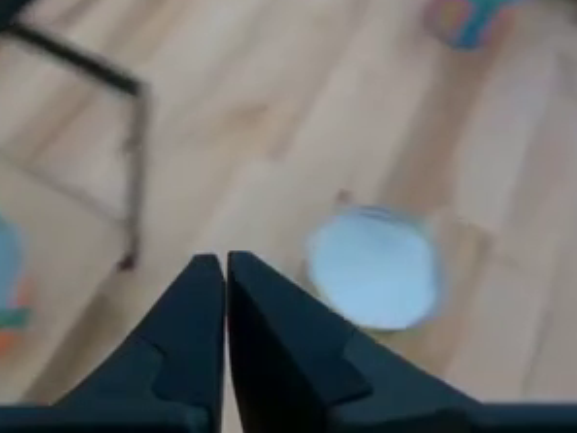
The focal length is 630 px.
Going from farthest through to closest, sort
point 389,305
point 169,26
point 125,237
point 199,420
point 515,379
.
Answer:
point 169,26
point 515,379
point 125,237
point 389,305
point 199,420

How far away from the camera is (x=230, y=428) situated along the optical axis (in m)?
0.374

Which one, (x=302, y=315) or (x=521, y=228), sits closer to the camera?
(x=302, y=315)

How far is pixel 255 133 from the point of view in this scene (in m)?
0.473

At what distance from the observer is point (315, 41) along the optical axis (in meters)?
0.526

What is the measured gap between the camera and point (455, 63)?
54.4 centimetres

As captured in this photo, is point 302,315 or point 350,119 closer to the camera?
point 302,315

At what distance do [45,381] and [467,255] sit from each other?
0.289 meters

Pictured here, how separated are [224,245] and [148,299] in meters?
0.063

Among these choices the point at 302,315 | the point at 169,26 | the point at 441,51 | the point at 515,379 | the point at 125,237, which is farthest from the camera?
the point at 441,51

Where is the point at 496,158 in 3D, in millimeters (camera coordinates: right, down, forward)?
(151, -45, 506)

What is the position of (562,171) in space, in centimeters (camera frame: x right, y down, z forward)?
(19.8, -3.5, 51.2)

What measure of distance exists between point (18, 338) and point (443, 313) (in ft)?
0.875

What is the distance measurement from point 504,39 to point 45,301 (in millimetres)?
436

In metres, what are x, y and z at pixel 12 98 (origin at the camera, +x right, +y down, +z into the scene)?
(-0.207, -0.089, 0.442)

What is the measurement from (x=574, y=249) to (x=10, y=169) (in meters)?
0.385

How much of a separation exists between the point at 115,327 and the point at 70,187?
0.345 ft

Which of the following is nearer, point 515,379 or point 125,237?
point 125,237

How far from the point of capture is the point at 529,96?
0.541m

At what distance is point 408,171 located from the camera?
48.4cm

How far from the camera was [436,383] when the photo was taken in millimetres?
67

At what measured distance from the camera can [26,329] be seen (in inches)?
12.90

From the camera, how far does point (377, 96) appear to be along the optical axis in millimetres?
512
